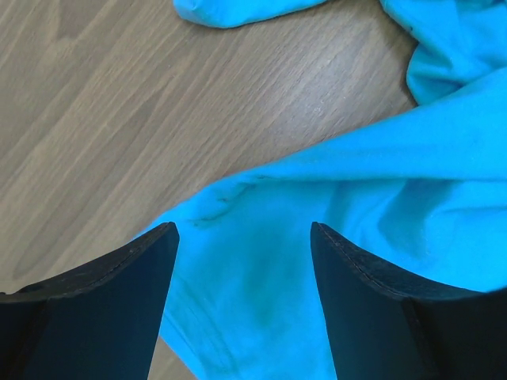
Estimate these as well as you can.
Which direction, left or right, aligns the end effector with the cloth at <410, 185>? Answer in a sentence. Relative to the end effector, the cloth at <410, 185> falls on the right.
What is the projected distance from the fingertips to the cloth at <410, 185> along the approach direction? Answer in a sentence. Looking down the gripper's axis, the fingertips are behind the cloth at <410, 185> by 2.5 centimeters.
